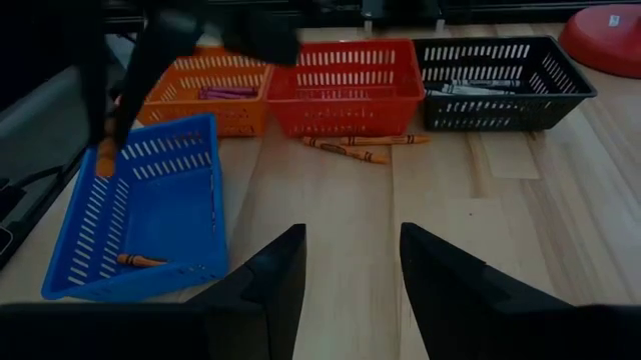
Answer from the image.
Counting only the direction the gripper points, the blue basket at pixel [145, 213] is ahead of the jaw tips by 0.175 m.
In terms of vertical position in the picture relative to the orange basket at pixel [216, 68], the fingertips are further down.
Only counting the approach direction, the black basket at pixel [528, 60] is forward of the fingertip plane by 0.298 m.
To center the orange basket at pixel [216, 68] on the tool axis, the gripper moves 0.144 m left and 0.045 m up.
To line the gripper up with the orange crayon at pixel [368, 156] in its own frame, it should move 0.033 m right and 0.035 m down.
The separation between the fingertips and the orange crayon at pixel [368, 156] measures 0.219 m.
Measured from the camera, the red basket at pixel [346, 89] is 0.399 m away.
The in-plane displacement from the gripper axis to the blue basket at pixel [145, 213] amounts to 0.176 m left and 0.078 m down.
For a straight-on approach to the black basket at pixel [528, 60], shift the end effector 0.223 m right and 0.055 m up.
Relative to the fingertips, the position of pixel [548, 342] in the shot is lower.
